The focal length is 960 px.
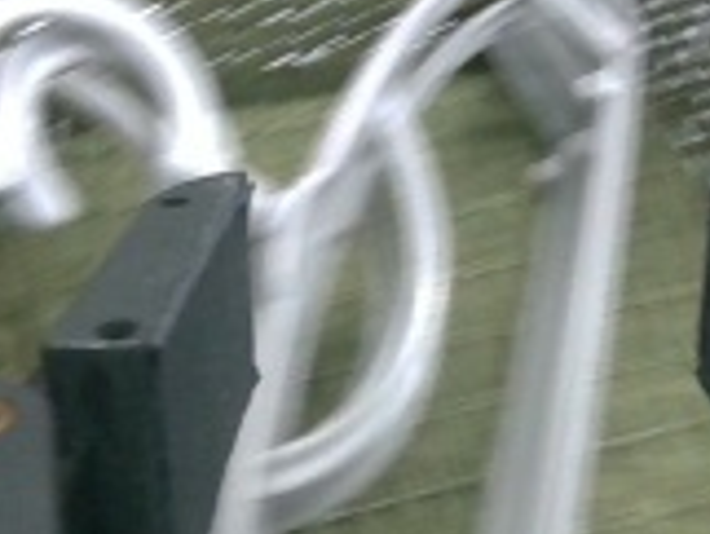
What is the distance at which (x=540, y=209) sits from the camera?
35.8 cm

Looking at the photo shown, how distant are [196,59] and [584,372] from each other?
189 mm

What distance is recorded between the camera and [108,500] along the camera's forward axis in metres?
0.077

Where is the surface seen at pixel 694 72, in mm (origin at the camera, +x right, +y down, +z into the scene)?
(132, -75, 357)

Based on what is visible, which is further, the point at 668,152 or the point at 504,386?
the point at 668,152

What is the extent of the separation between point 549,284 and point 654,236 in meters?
0.055

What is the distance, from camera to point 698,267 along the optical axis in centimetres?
34.7

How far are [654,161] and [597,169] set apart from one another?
0.225ft

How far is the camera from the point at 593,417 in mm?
310

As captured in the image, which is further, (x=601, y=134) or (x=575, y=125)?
(x=575, y=125)

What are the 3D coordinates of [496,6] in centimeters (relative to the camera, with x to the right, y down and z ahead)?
(5.2, -9.6, 34.3)

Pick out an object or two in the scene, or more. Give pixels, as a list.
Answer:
- grey hangers (399,222)

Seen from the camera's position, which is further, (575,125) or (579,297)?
(575,125)

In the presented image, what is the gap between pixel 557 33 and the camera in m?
0.343

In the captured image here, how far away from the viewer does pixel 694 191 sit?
367mm

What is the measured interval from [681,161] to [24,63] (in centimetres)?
26.2

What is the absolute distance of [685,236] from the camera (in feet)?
1.163

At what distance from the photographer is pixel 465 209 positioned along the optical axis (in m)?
0.356
